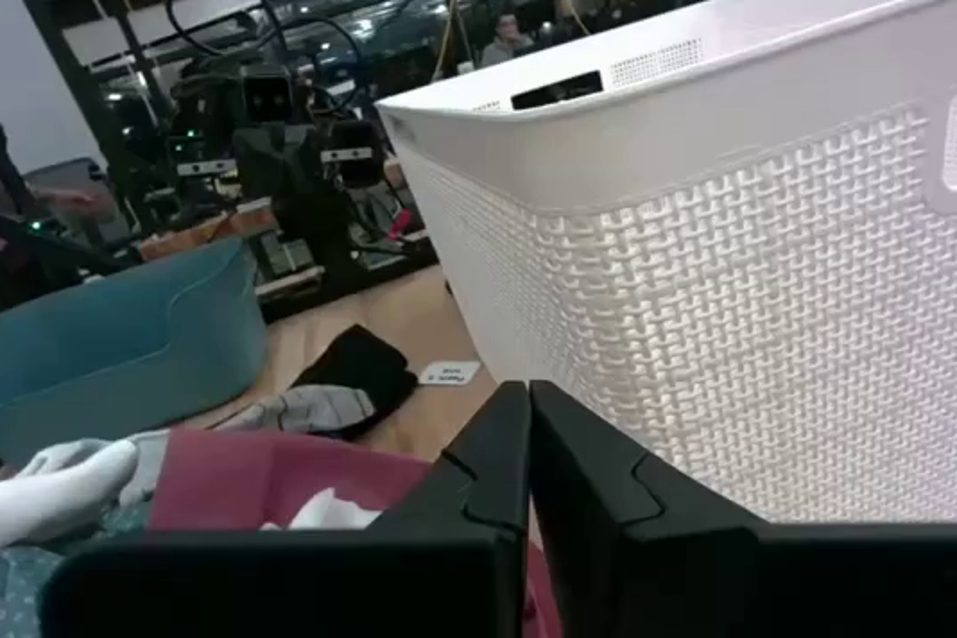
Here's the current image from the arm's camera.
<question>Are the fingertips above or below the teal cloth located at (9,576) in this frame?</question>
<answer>The fingertips appear above the teal cloth located at (9,576) in the frame.</answer>
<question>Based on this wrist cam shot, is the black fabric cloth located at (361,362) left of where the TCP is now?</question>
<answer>Yes</answer>
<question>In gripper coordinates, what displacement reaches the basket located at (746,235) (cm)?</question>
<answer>In the end effector's own frame, reaching the basket located at (746,235) takes a move of 5.3 centimetres to the right, 2.4 centimetres up and 4.4 centimetres forward.</answer>
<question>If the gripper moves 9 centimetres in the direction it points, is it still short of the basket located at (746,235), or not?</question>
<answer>No</answer>
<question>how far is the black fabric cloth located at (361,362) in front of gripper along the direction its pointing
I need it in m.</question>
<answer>About 0.339 metres, forward only.</answer>
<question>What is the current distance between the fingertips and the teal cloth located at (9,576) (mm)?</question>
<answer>The fingertips are 302 millimetres from the teal cloth located at (9,576).</answer>
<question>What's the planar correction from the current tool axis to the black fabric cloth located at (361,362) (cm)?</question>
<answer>The alignment correction needed for the black fabric cloth located at (361,362) in the end effector's frame is 11.2 centimetres to the left and 15.0 centimetres down.</answer>
